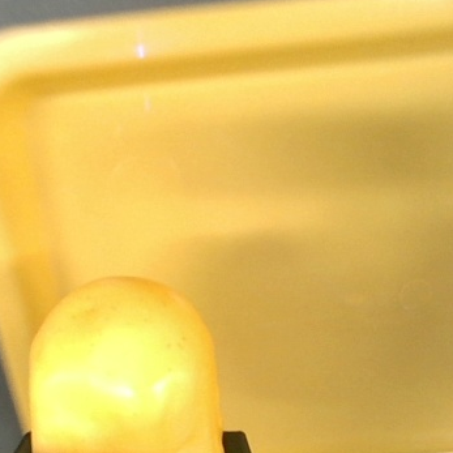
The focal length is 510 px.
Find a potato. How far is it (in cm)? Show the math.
Position in the image: (123, 426)
Edges: (32, 446), (221, 428)
Size in pixels = sqrt((221 - 32)^2 + (446 - 428)^2) = 190 px
True size ≈ 5.2 cm
Distance = focal length * true size / size in pixels = 510 * 5.2 / 190 = 14.0 cm
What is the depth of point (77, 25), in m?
0.174
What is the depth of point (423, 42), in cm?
19.5
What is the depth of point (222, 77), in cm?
20.2
